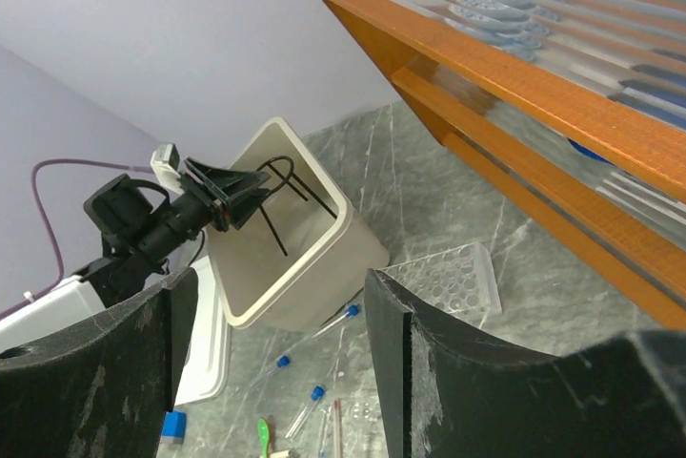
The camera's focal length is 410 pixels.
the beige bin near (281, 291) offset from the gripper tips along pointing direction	6.8 in
